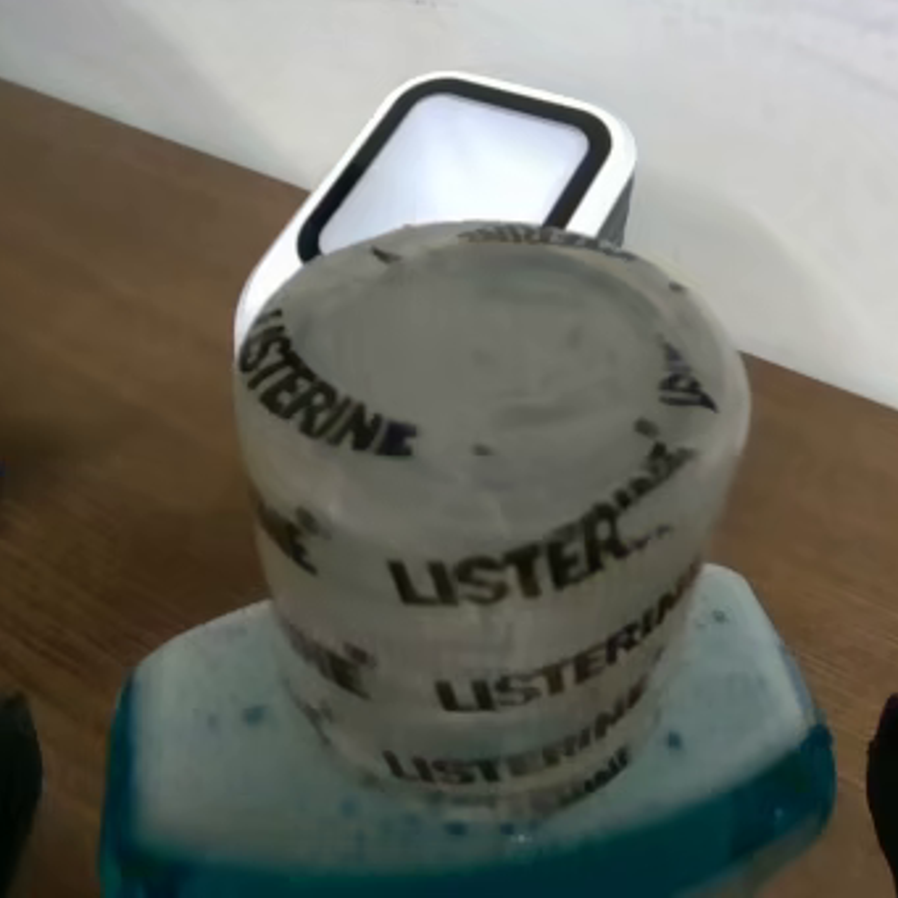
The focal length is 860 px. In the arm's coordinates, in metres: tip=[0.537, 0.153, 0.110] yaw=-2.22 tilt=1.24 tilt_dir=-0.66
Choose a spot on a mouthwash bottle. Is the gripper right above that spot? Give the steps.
Mouthwash bottle: pixel (485, 480)
Spot straight below the gripper: (448, 734)
Error right in the image ≈ 0.002 m
Error up in the image ≈ -0.014 m, ignoring height (the point only appears above the landing spot because of the viewpoint)
Image right, in the arm's axes = (cos(yaw), sin(yaw)) = (cos(-2.22), sin(-2.22)) = (-0.605, -0.797)
Image up, in the arm's axes = (-sin(yaw), cos(yaw)) = (0.797, -0.605)
Move = error right × image right + error up × image up = 0.002 × (-0.605, -0.797) + (-0.014) × (0.797, -0.605) = (-0.012, 0.007) m
New position = tip + move = (0.537, 0.153) + (-0.012, 0.007) = (0.525, 0.160) m
Distance to move = √((-0.012)² + 0.007²) = 0.014 m
Lined up (within 0.02 m)? 0.014 < 0.02, so yes
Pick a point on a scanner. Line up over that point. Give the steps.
Scanner: pixel (464, 172)
Spot straight below the gripper: (448, 734)
Error right in the image ≈ 0.005 m
Error up in the image ≈ 0.201 m
Image right, in the arm's axes = (cos(yaw), sin(yaw)) = (cos(-2.22), sin(-2.22)) = (-0.605, -0.797)
Image up, in the arm's axes = (-sin(yaw), cos(yaw)) = (0.797, -0.605)
Move = error right × image right + error up × image up = 0.005 × (-0.605, -0.797) + 0.201 × (0.797, -0.605) = (0.157, -0.126) m
New position = tip + move = (0.537, 0.153) + (0.157, -0.126) = (0.694, 0.027) m
Distance to move = √(0.157² + (-0.126)²) = 0.201 m
Lined up to begin with (within 0.02 m)? 0.201 ≥ 0.02, so no
